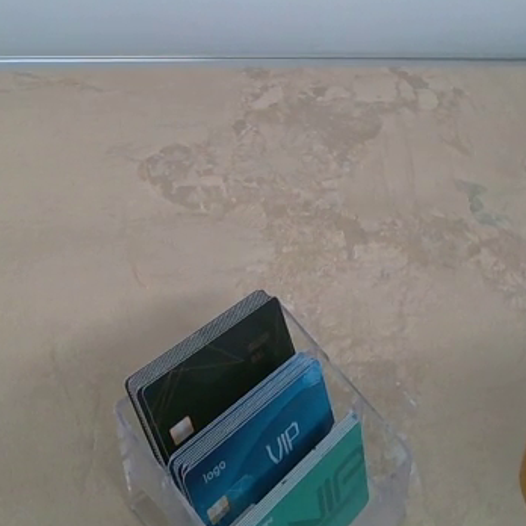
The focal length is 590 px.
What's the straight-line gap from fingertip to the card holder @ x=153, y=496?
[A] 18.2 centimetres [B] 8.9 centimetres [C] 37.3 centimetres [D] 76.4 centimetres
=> A
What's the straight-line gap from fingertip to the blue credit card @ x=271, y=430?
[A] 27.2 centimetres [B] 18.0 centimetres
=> B
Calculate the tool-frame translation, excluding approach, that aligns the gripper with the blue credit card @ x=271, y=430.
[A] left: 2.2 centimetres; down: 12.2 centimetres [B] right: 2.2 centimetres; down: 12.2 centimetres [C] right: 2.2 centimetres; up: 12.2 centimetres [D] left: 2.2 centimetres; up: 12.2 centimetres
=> B
